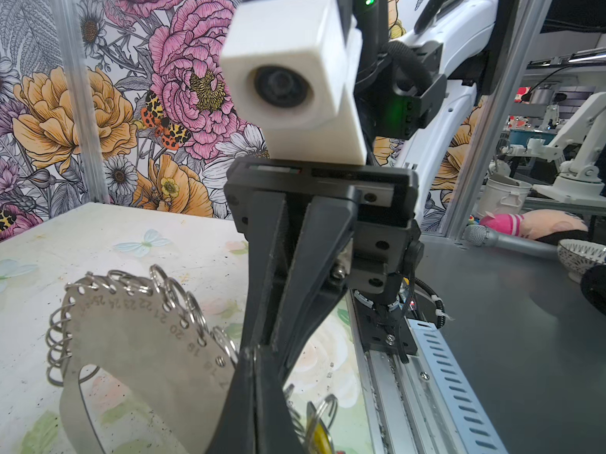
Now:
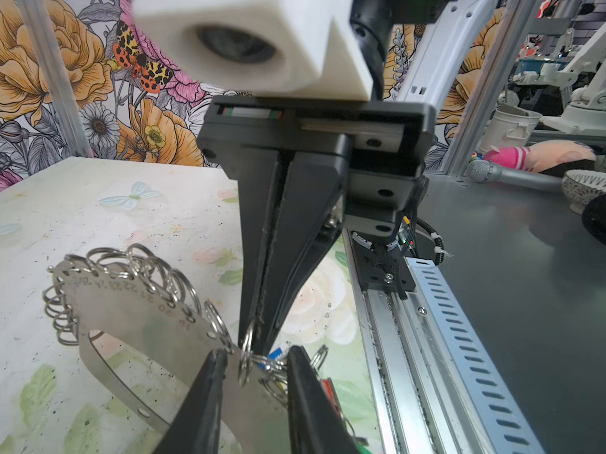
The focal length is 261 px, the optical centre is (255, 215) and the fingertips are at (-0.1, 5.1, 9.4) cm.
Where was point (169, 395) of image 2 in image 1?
[169, 451]
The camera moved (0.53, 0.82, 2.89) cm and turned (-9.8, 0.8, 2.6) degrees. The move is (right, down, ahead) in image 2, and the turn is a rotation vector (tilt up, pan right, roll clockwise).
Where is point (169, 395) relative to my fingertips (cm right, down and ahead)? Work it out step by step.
In image 1: (169, 451)
Lens distortion: small, but non-square pixels can throw off triangulation
Depth ≈ 24.3 cm
Right of the camera ≈ -8.1 cm
Down from the camera ≈ 15.7 cm
From the fingertips = (right, down, depth) − fingertips = (-8.1, 15.7, 24.3) − (-0.1, 5.1, 9.4) = (-8.0, 10.6, 14.9) cm
Between the fingers? no
